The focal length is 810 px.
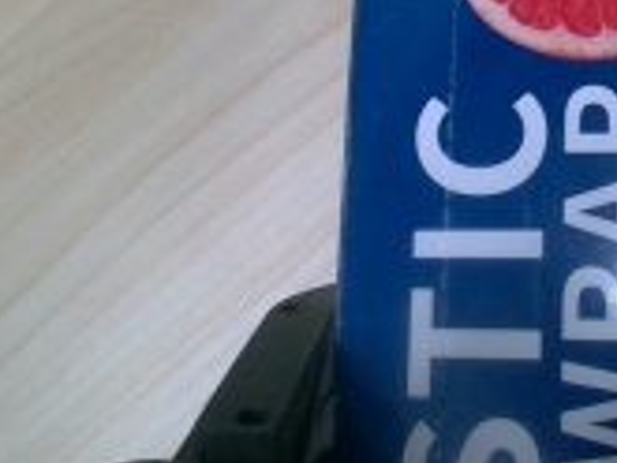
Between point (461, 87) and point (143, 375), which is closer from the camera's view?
point (461, 87)

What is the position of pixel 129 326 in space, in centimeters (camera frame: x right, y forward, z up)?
(-5.4, 26.4, -3.0)

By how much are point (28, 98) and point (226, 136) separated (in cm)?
6.2

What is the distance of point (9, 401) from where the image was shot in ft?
0.87

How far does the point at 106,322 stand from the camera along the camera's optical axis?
26.5cm

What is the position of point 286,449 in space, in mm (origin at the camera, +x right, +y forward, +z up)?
(-2, 72, -19)

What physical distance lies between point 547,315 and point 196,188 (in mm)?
198

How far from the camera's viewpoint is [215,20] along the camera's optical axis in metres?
0.28

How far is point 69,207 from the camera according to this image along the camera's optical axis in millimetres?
271

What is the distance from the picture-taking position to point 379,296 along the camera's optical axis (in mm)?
86

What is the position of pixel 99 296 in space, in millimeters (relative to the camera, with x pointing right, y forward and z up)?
(-63, 266, -21)

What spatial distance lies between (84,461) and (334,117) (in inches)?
5.17

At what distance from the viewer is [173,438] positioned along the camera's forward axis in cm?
25.7

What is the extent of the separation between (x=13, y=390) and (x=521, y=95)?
0.721 ft

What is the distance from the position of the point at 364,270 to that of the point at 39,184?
206 millimetres

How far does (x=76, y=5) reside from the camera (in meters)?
0.28

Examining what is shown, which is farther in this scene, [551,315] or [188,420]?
[188,420]

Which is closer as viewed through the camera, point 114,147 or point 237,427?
point 237,427

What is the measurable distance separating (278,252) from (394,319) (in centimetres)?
17.8

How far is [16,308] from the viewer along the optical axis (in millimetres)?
268

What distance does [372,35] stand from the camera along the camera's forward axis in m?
0.09
